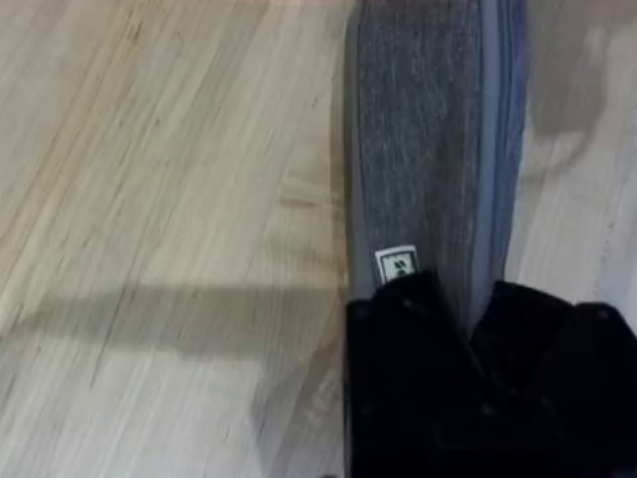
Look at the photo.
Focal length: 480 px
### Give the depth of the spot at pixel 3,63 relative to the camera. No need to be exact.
Depth: 25 centimeters.

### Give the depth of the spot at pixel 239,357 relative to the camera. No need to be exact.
Depth: 23 centimeters.

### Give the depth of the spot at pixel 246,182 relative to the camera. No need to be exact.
Depth: 25 centimeters.

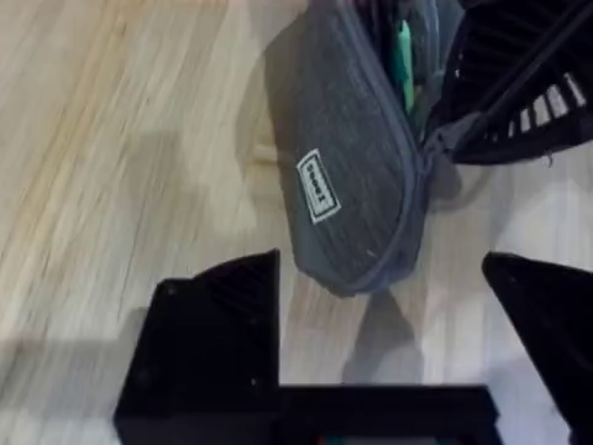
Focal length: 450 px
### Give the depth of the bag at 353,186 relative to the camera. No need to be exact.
Depth: 25 centimeters.

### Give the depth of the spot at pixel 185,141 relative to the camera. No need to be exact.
Depth: 28 centimeters.

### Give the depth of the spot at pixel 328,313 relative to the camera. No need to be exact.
Depth: 27 centimeters.

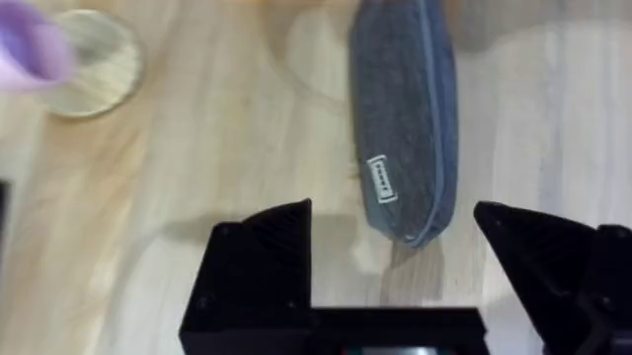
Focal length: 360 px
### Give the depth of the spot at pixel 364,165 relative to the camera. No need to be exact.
Depth: 33 centimeters.

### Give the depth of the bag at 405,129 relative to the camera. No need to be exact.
Depth: 29 centimeters.

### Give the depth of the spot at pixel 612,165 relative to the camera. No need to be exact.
Depth: 35 centimeters.

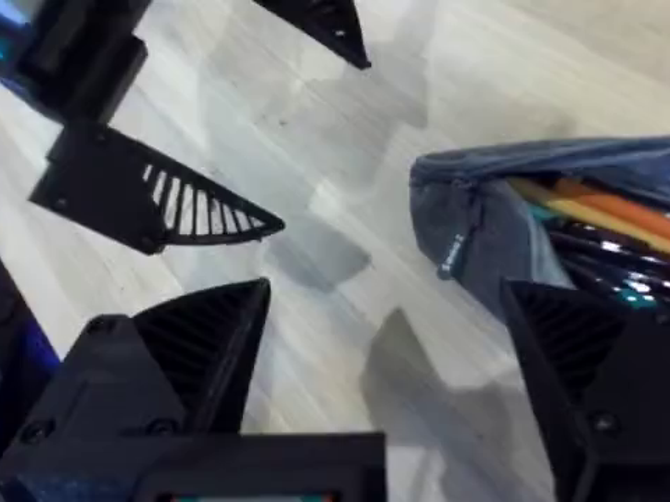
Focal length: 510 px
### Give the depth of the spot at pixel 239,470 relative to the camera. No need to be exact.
Depth: 11 centimeters.

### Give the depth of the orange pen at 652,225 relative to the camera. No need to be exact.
Depth: 24 centimeters.

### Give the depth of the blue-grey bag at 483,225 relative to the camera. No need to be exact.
Depth: 26 centimeters.

